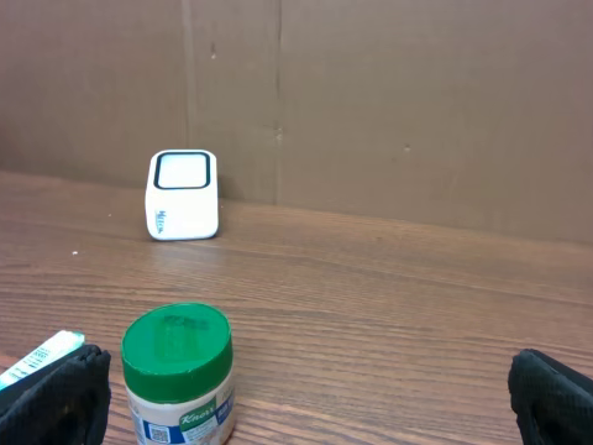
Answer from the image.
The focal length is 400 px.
<question>Is the breadth of the ribbed green screw lid located at (178, 338) smaller than 1 inch? Yes or no?</question>
<answer>no</answer>
<question>camera to the ribbed green screw lid located at (178, 338) distance pls
I need it in inches. Spell it out.</question>
<answer>ten inches</answer>
